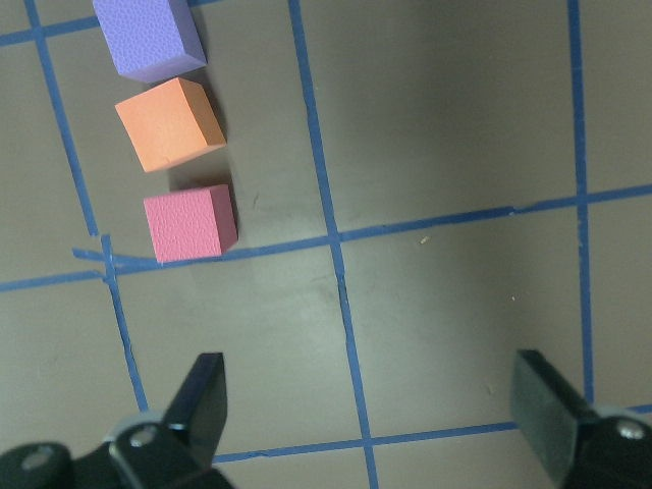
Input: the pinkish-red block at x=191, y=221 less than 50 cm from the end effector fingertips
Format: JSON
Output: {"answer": true}
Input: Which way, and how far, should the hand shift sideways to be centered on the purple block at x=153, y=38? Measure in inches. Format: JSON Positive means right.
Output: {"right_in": -6.3}
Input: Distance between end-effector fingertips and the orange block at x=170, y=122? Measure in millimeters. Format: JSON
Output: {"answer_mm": 308}
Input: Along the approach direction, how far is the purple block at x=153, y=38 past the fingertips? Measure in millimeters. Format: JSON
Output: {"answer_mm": 247}
